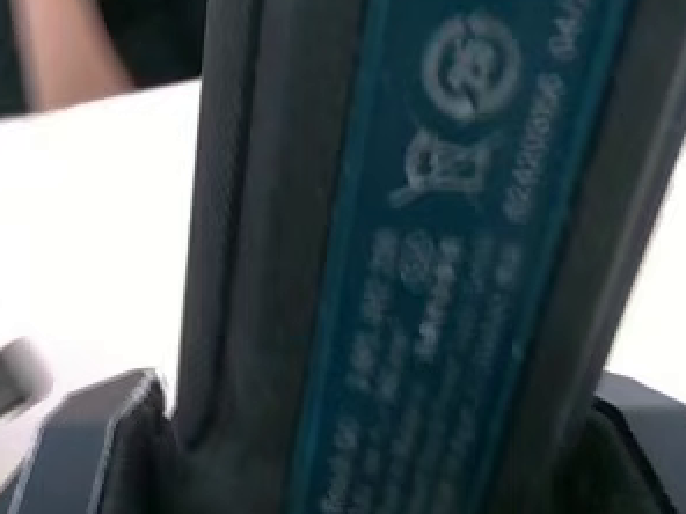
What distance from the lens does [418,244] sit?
0.062 m

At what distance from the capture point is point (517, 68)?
6.1 centimetres

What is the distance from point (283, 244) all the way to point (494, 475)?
24mm

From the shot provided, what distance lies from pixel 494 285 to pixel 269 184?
0.055 ft

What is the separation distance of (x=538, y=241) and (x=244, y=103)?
0.073 feet

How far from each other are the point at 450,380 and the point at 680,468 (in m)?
0.019

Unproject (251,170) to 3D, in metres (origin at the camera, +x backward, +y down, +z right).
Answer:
(-0.065, -0.006, -0.007)

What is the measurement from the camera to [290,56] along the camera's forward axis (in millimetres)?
62

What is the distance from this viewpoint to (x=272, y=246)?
2.52 inches

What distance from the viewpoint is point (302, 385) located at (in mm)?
65

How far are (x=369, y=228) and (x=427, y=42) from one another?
12mm

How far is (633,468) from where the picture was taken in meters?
0.069

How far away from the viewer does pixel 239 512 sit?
0.231ft

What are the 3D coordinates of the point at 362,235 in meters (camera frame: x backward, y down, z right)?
(-0.062, -0.001, 0.001)

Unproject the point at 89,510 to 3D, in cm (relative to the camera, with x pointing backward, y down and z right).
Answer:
(-6.3, 1.8, -1.9)

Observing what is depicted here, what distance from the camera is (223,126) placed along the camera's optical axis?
6.6cm

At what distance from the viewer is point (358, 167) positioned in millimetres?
62
